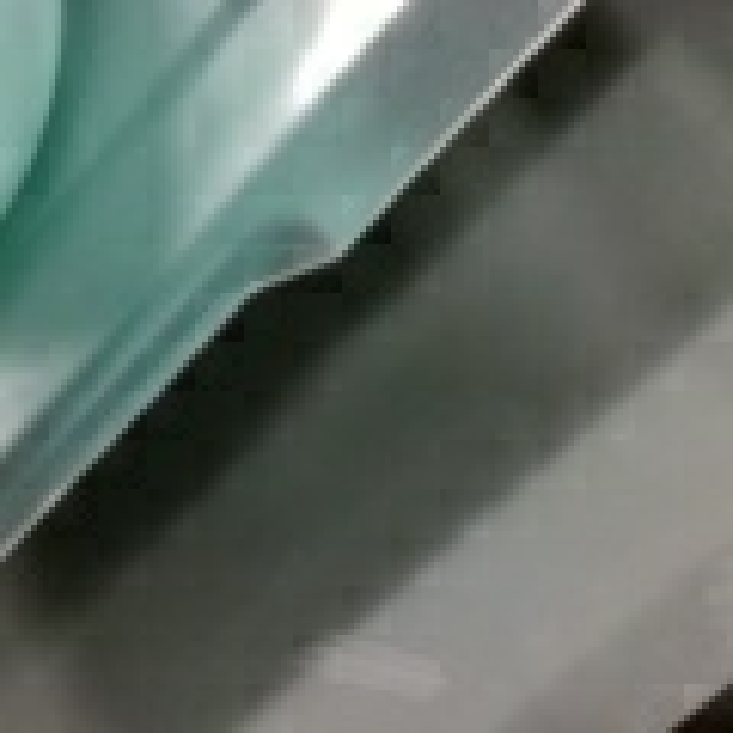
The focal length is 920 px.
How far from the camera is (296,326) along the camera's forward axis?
0.207 m

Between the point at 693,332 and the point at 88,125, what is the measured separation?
113 mm

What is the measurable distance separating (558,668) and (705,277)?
0.258 feet

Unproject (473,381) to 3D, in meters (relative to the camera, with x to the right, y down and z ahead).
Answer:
(0.016, -0.003, 0.190)

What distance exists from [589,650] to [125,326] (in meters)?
0.102

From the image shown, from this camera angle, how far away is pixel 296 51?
0.437ft

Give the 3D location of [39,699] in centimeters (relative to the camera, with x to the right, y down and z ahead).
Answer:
(-8.6, 7.3, 22.7)

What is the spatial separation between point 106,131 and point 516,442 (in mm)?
94

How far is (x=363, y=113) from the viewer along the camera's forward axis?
12.4cm

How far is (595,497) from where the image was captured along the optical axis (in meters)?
0.178

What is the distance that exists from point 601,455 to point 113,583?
0.113 m

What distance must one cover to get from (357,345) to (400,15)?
8.6 centimetres

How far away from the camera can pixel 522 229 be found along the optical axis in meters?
0.198

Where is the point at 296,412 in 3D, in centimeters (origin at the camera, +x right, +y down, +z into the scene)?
(-2.2, 0.4, 20.1)

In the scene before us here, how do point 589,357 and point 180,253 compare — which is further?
point 589,357

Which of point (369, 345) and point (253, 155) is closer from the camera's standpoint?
point (253, 155)

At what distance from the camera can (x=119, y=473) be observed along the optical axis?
208 mm

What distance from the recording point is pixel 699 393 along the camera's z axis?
17.4 centimetres

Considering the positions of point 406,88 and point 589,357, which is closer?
point 406,88

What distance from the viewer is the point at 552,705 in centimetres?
17.4

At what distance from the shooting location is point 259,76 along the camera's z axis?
136 mm
